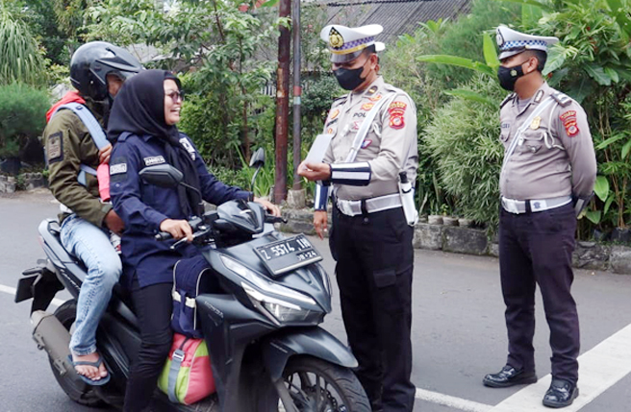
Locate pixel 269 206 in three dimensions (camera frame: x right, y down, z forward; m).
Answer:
(-0.23, 0.00, 4.11)

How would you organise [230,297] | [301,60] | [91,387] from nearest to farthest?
[230,297]
[91,387]
[301,60]

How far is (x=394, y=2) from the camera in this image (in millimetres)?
19719

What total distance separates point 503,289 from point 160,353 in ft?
7.10

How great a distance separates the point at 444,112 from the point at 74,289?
5.24 metres

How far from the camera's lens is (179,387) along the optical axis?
3.86 meters

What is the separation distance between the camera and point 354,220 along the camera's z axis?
4.28 m

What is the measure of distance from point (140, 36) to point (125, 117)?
22.1ft

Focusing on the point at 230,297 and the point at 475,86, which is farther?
the point at 475,86

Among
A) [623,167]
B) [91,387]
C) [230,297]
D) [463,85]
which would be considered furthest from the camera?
[463,85]

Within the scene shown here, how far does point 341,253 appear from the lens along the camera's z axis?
14.5ft

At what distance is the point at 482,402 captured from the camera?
4.69m

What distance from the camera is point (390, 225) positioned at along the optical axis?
4.19 m

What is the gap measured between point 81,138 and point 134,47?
897 cm

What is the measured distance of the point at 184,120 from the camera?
36.6 feet

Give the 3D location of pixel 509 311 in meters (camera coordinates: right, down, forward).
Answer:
(1.16, 0.63, 4.95)

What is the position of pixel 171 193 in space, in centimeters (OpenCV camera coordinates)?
(-70, -6, 400)

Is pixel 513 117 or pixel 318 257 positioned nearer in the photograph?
pixel 318 257

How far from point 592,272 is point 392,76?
11.6ft

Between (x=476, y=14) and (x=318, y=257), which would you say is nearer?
(x=318, y=257)

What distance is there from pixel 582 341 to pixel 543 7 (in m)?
3.59

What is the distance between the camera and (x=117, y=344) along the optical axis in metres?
4.15

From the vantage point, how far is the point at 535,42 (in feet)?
15.1
